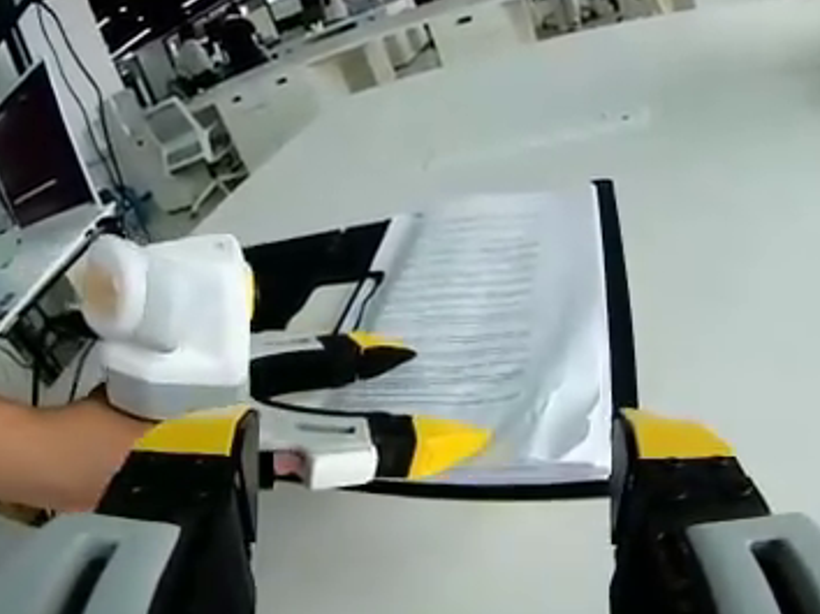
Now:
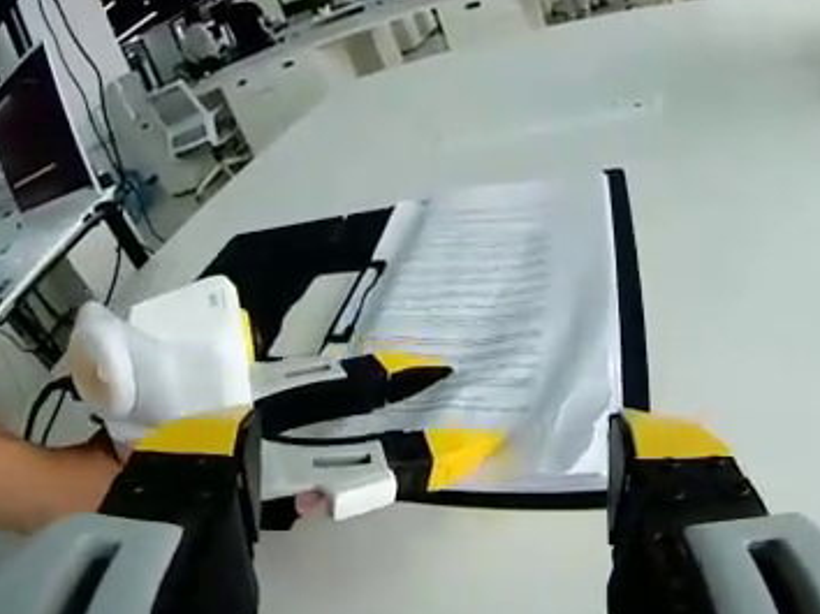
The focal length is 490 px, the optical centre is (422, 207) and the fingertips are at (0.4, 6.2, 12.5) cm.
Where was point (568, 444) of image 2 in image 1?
[559, 434]
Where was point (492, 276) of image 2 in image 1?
[482, 280]
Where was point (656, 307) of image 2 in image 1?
[644, 308]
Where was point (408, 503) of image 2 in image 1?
[409, 498]
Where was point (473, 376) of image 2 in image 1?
[465, 373]
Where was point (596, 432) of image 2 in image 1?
[591, 424]
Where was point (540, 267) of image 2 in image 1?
[530, 271]
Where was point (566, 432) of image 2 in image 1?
[557, 422]
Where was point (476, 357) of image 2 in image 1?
[467, 356]
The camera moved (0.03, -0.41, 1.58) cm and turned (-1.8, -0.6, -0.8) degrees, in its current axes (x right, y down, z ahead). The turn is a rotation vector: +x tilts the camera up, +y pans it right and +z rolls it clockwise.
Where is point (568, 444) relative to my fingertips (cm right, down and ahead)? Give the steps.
Match in image 1: (559, 434)
Lens distortion: noticeable, but triangulation still works here
Without the rotation = (559, 434) rotated by (1.8, 0.6, 0.8) degrees = (560, 418)
Disparity in y = 418 − 444 = -26 px
Pixels from centre = 418 − 207 = 211 px
Depth = (focal length × move down − pixels from centre × move ahead) / disparity = (490 × (-0.41) − 211 × 1.58) / (-26) = (-200.9 − 333.38) / (-26) = -534.28 / (-26) = 20.5 cm
Right of the camera ≈ 6.9 cm
Down from the camera ≈ 11.2 cm
From the fingertips = (right, down, depth) − fingertips = (6.9, 11.2, 20.5) − (0.4, 6.2, 12.5) = (6.5, 5.0, 8.0) cm
Would closing now pinch that exact spot? no
